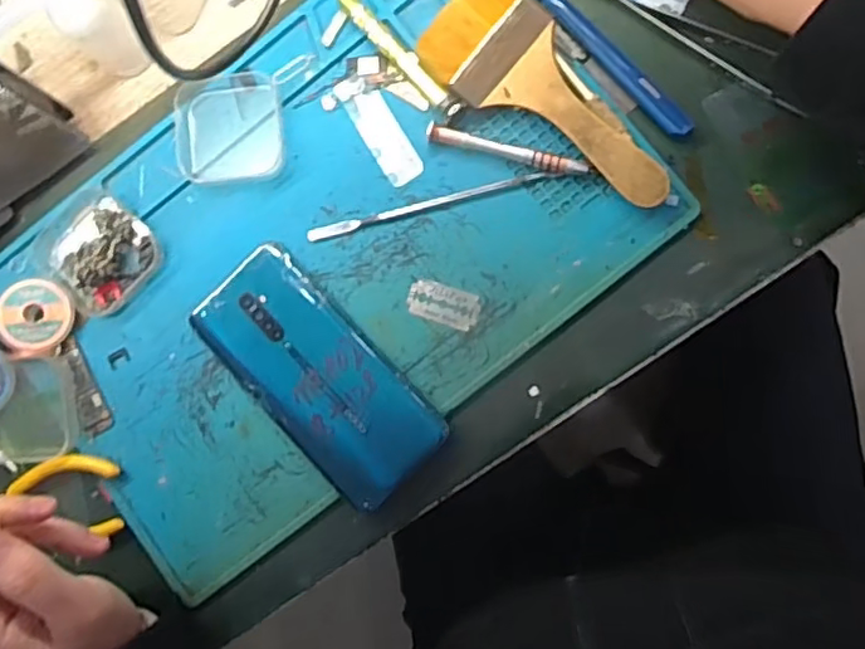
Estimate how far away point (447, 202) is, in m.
0.42
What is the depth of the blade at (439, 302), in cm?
41.8
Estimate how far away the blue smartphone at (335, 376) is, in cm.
42.0
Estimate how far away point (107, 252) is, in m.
0.42
